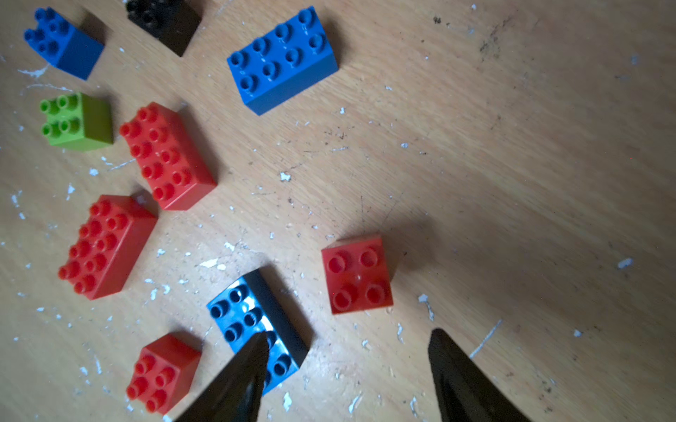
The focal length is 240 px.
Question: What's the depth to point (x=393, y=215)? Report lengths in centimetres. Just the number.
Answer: 15.1

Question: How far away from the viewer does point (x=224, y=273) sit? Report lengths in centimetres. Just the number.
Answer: 16.8

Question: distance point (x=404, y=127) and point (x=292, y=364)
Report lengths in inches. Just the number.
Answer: 5.9

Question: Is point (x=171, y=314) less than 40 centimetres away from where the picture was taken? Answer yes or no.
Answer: yes

